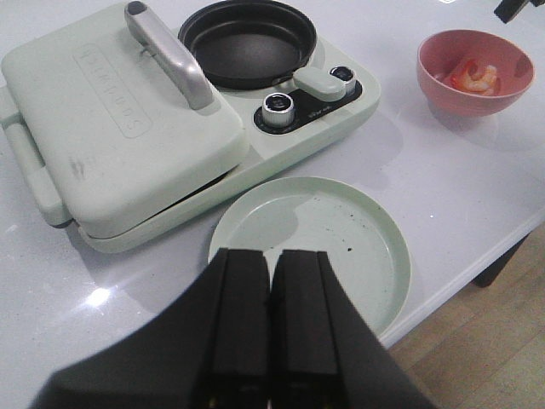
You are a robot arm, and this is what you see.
How far off is point (242, 116) from whoever took this picture?
roughly 44.2 cm

Please report the distance between the lens and the plate near (341, 231).
roughly 41.9 cm

From the camera, how far is point (303, 308)?
roughly 8.8 cm

Given point (196, 383) and point (154, 47), return the one closer to the camera.
point (196, 383)

From the camera, how far is point (480, 332)?
roughly 114.7 cm

